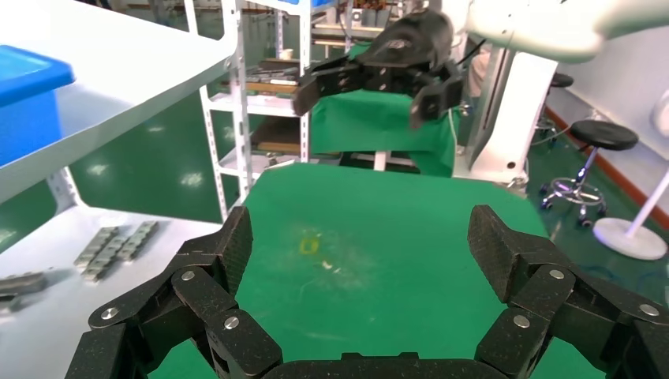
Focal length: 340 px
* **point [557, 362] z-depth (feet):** 1.5
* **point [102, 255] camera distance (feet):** 2.3
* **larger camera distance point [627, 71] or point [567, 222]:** point [627, 71]
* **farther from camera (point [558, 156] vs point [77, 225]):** point [558, 156]
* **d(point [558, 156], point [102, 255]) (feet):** 11.2
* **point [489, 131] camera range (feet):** 6.9
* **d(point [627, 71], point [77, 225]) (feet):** 11.6
